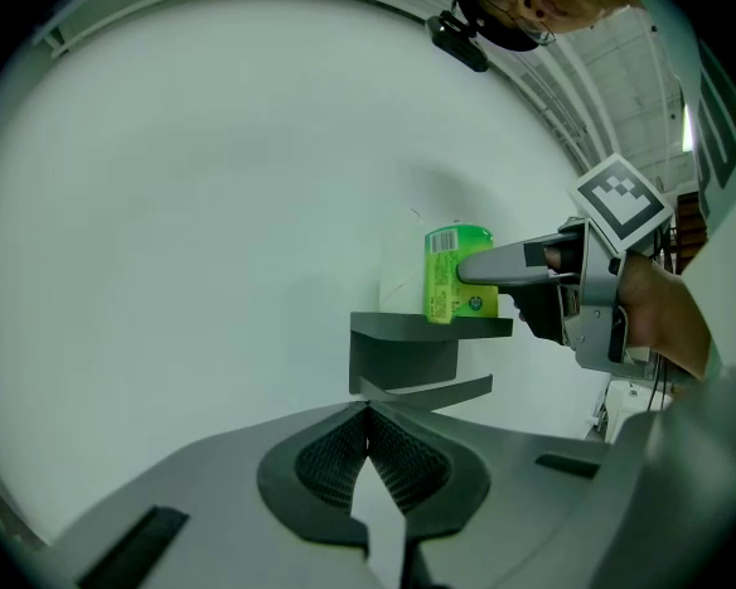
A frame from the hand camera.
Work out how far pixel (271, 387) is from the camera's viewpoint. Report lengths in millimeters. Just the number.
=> 174
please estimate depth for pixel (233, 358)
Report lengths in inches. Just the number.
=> 6.5
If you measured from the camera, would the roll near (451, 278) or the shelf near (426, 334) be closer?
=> shelf
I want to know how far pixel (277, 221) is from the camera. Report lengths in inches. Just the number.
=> 7.6
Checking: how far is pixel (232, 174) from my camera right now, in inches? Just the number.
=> 7.0
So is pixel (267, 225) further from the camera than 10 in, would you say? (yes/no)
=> No
